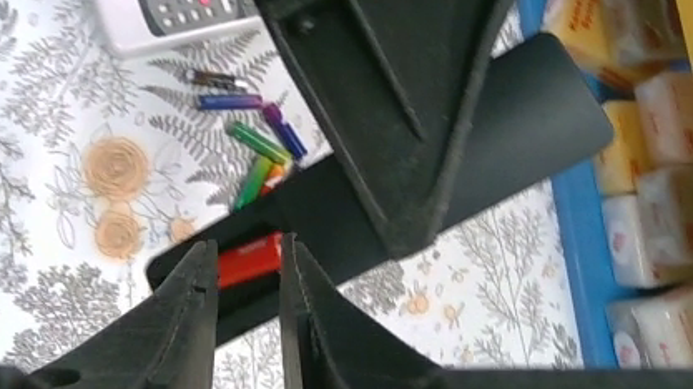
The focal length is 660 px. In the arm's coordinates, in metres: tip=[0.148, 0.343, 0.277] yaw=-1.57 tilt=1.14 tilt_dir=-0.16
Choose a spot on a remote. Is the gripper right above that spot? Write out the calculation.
Remote: at (190, 0)
Where the gripper would land: (109, 301)
Error right in the picture ≈ 0.038 m
Error up in the picture ≈ 0.191 m
Picture right, in the arm's axes = (cos(yaw), sin(yaw)) = (cos(-1.57), sin(-1.57)) = (0.001, -1.000)
Picture up, in the arm's axes = (-sin(yaw), cos(yaw)) = (1.000, 0.001)
Move = error right × picture right + error up × picture up = 0.038 × (0.001, -1.000) + 0.191 × (1.000, 0.001) = (0.191, -0.038) m
Goal = tip + move = (0.148, 0.343) + (0.191, -0.038) = (0.339, 0.305) m
Distance to move = √(0.191² + (-0.038)²) = 0.195 m
Lined up (within 0.02 m)? 0.195 ≥ 0.02, so no
